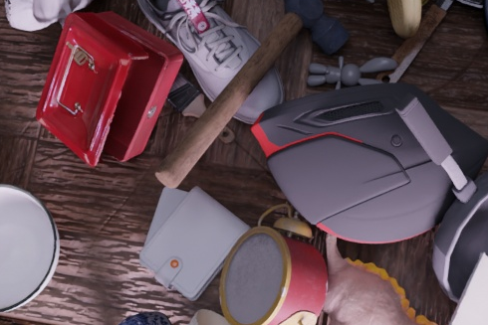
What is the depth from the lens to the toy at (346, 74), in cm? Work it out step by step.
Edges: (308, 68), (397, 68)
Real size across the line of sight ≈ 11.1 cm
Size in the image = 397 − 308 = 89 px
Focal length ≈ 910 px
Depth = focal length × real size ÷ size in the image = 910 × 11.1 ÷ 89 = 113.5 cm
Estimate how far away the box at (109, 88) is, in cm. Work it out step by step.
Edges: (135, 24), (76, 156)
Real size across the line of sight ≈ 17.6 cm
Size in the image = √((135 − 76)² + (156 − 24)²) = 145 px
Depth = focal length × real size ÷ size in the image = 910 × 17.6 ÷ 145 = 110.5 cm
